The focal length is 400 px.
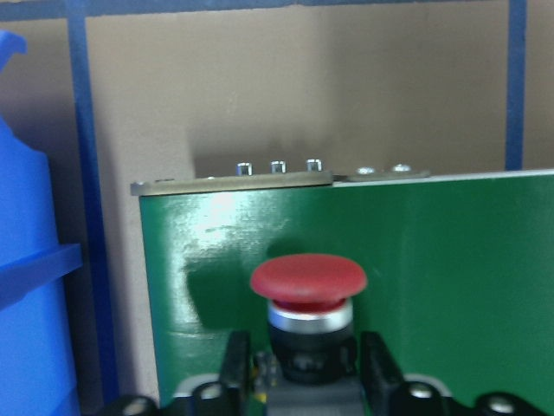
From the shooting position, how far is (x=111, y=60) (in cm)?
22.0

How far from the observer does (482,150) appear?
22.6 centimetres

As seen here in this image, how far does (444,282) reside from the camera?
0.548 feet

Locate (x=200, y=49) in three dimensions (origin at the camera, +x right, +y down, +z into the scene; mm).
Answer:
(-43, -87, 219)

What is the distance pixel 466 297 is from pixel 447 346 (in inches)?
0.88

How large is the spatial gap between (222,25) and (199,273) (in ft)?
0.449

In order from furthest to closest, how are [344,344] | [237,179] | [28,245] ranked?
[28,245] > [237,179] > [344,344]

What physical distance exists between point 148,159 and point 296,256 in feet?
0.382

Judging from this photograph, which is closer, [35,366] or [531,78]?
[35,366]

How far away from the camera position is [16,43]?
17.7cm

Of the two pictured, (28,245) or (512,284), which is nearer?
(512,284)

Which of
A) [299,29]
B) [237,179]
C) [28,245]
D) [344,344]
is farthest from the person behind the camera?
[299,29]

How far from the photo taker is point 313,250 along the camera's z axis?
0.540 feet

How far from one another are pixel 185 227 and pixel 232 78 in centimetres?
10.0

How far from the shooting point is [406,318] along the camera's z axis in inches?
6.64

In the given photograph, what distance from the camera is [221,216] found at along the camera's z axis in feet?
0.531

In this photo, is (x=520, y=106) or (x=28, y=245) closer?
(x=28, y=245)

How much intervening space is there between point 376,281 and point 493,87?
5.41 inches

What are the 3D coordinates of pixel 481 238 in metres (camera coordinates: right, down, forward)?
(0.083, 0.012, 0.165)

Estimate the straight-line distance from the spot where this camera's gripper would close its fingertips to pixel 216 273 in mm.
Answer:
49

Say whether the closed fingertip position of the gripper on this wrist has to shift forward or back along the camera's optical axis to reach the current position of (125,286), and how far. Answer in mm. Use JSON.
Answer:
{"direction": "forward", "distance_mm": 74}

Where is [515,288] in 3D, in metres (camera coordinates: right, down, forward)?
(0.099, 0.033, 0.168)

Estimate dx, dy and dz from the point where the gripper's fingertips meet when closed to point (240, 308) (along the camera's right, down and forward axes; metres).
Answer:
(-0.029, -0.017, 0.007)

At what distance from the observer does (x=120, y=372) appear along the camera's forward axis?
0.240 m

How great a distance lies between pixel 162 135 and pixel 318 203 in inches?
4.32

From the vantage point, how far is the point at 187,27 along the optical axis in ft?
0.715

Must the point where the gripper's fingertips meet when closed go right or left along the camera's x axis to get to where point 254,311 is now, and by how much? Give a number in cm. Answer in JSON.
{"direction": "left", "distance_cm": 2.3}
